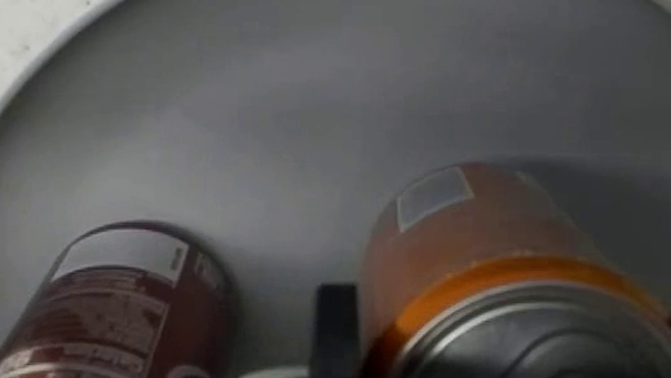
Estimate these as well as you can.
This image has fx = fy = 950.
range to the spot at pixel 47,60: 24.2cm
range to the spot at pixel 198,215: 27.3cm
range to the spot at pixel 254,278: 28.0cm
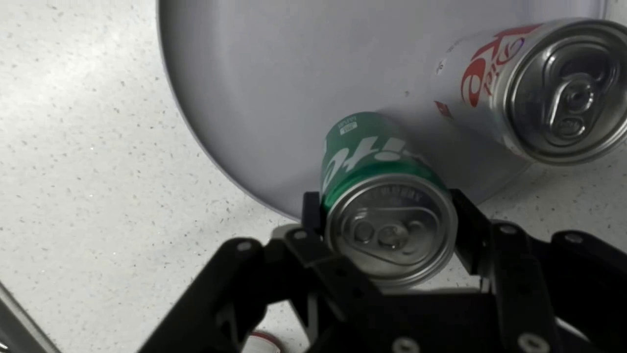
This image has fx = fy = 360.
range to the spot at pixel 316,322: 10.6cm
range to the spot at pixel 539,323: 7.6cm
range to the spot at pixel 221,257: 11.1cm
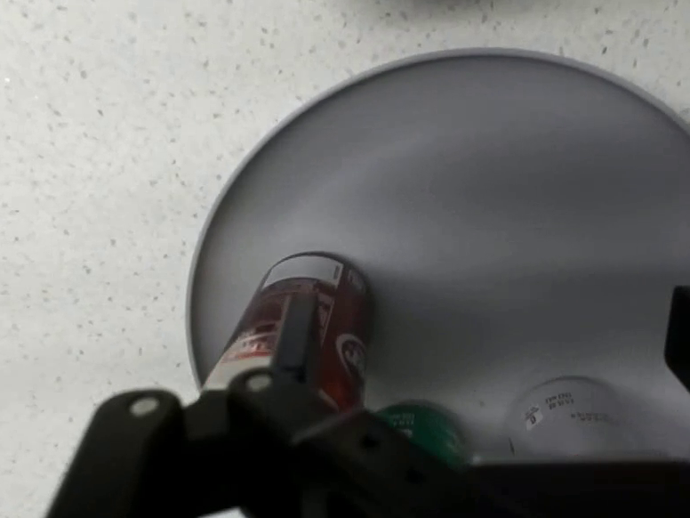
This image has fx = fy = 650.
range to the spot at pixel 347,350: 24.7cm
range to the spot at pixel 331,183: 28.9cm
range to the spot at pixel 63,424: 35.2cm
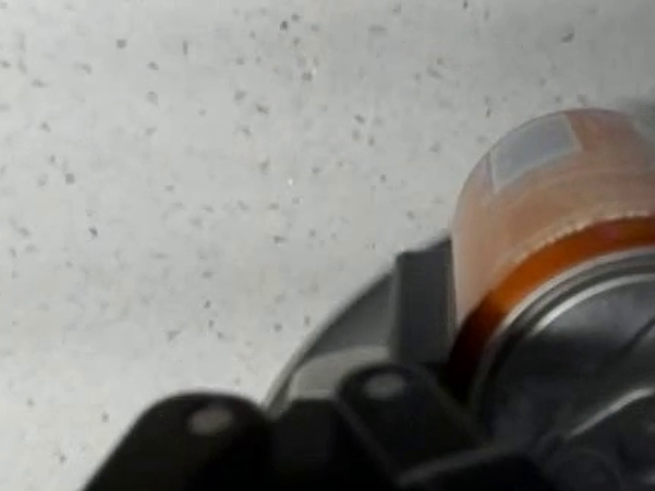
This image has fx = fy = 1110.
range to the spot at pixel 452,163: 29.1cm
range to the spot at pixel 3,67: 29.6cm
range to the spot at pixel 385,395: 12.3cm
